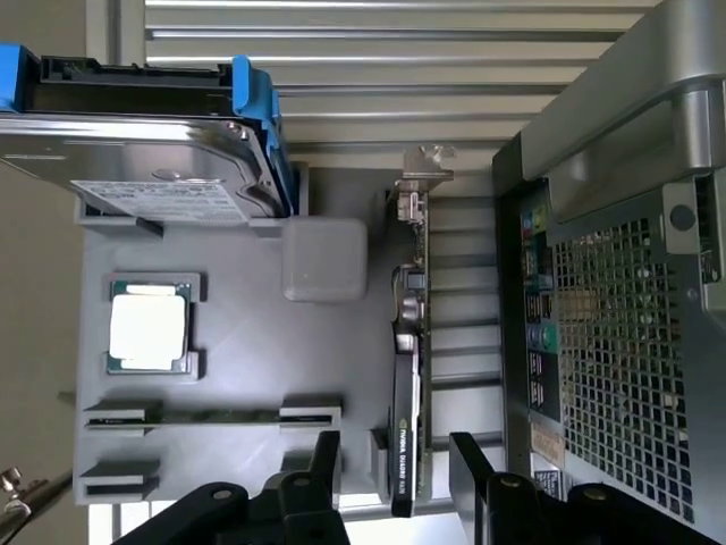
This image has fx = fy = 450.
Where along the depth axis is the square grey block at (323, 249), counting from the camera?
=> Roughly 15 centimeters
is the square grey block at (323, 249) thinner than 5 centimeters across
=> Yes
